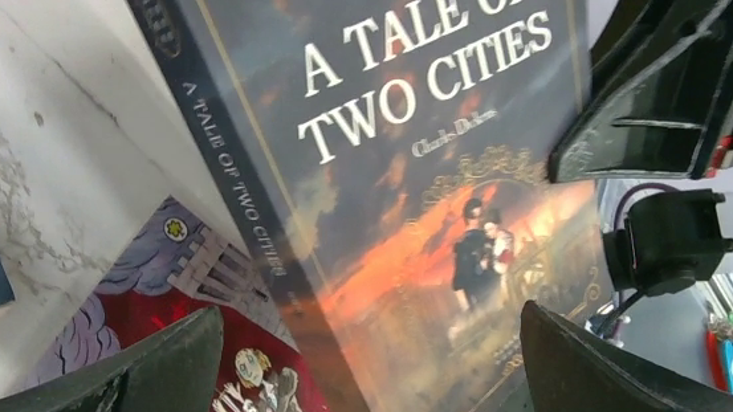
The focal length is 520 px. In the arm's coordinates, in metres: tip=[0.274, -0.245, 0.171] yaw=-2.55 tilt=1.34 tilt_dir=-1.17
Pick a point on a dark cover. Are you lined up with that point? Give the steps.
Dark cover: at (377, 86)
Spot straight below the gripper: (336, 327)
Error right in the image ≈ -0.013 m (measured in the arm's xy plane; from this camera angle, the point appears right of the landing spot)
Error up in the image ≈ 0.063 m
Image right, in the arm's axes = (cos(yaw), sin(yaw)) = (cos(-2.55), sin(-2.55)) = (-0.830, -0.558)
Image up, in the arm's axes = (-sin(yaw), cos(yaw)) = (0.558, -0.830)
Move = error right × image right + error up × image up = -0.013 × (-0.830, -0.558) + 0.063 × (0.558, -0.830) = (0.046, -0.045) m
New position = tip + move = (0.274, -0.245) + (0.046, -0.045) = (0.320, -0.290) m
Length of the move = √(0.046² + (-0.045)²) = 0.064 m
Lined up (within 0.02 m)? 0.064 ≥ 0.02, so no
